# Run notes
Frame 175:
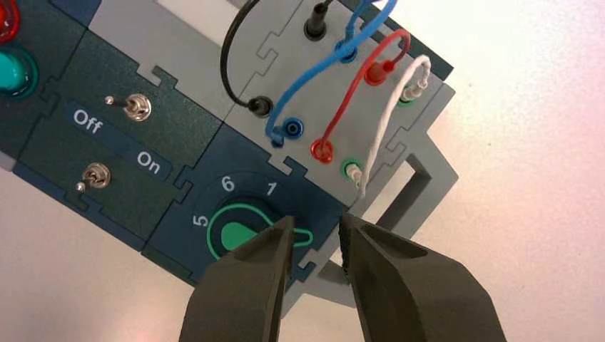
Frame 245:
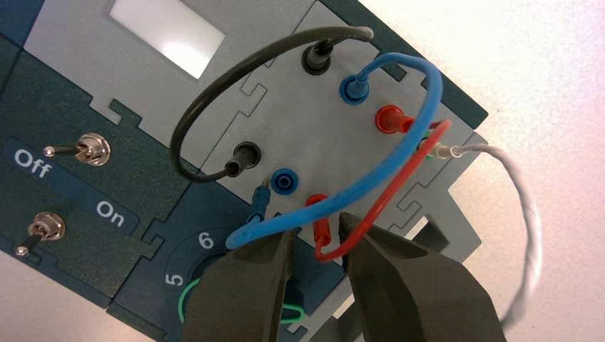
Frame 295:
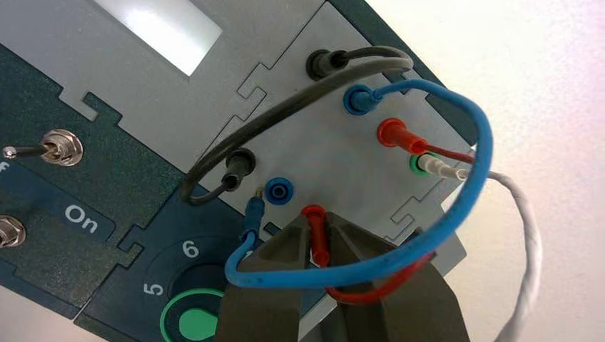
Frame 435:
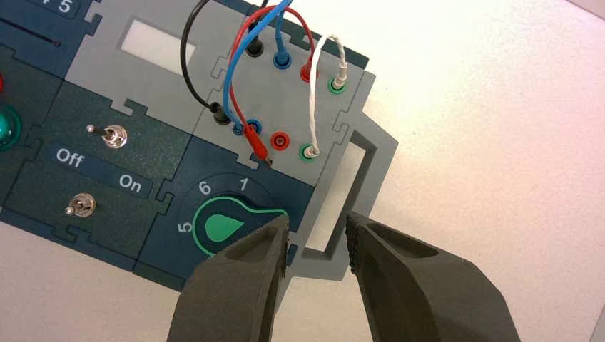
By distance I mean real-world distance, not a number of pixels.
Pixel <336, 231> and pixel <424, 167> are 14.2cm apart.
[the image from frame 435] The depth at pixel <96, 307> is 28.7cm.
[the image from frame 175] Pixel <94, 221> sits 20.3cm from the camera.
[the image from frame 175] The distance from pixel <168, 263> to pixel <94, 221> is 5.7cm.
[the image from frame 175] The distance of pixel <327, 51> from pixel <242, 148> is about 7.9cm.
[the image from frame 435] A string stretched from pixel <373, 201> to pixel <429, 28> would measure 21.2cm.
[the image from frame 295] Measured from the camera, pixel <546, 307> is 29.5cm away.
